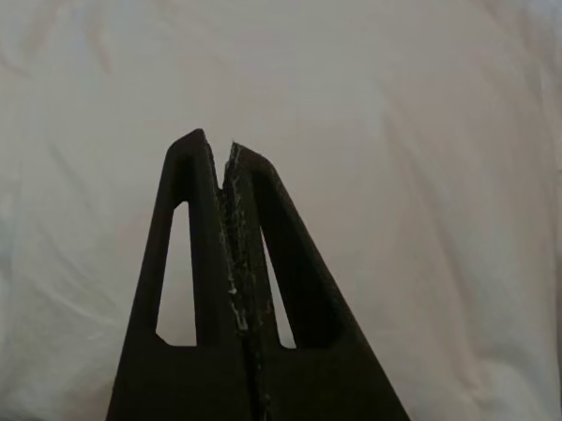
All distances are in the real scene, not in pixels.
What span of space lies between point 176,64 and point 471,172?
0.220m

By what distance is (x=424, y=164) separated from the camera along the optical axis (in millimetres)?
402

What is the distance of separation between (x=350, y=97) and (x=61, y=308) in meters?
0.233

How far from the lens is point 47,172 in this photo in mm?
390

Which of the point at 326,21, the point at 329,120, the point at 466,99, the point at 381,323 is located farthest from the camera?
the point at 326,21

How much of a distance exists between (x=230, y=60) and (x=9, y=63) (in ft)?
0.621

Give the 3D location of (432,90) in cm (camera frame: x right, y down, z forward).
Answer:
(10.2, -8.2, 43.6)

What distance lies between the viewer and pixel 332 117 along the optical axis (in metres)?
0.408

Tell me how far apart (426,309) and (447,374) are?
0.127ft

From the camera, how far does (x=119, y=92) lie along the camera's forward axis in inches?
16.98

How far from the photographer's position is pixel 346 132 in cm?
40.2

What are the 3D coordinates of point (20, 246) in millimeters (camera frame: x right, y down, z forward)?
(-167, 23, 372)

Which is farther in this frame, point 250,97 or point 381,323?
point 250,97

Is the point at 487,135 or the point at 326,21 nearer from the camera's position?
the point at 487,135

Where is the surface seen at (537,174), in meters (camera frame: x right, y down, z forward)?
(0.167, -0.024, 0.437)

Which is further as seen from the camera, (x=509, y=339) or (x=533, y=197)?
(x=533, y=197)

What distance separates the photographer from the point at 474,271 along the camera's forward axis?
39.4 cm

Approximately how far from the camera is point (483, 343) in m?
0.390

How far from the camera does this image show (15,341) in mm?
364

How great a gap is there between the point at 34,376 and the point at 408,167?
0.875 feet

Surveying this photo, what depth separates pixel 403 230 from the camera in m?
0.384

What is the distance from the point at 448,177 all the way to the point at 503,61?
130mm

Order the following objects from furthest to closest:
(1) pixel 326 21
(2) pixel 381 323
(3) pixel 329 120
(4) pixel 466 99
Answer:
(1) pixel 326 21 → (4) pixel 466 99 → (3) pixel 329 120 → (2) pixel 381 323
